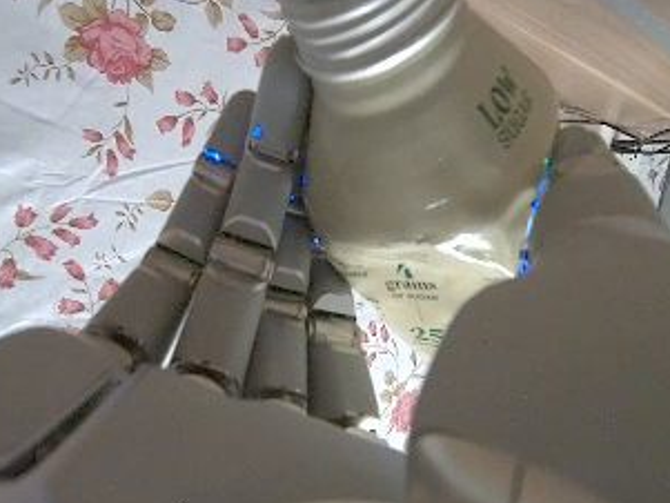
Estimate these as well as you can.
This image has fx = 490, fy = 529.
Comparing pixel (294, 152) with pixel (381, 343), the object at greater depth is pixel (381, 343).
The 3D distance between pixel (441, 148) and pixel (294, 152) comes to 0.036 m.
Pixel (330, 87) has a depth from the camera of 0.115 m.
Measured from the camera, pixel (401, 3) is 0.102 m away.
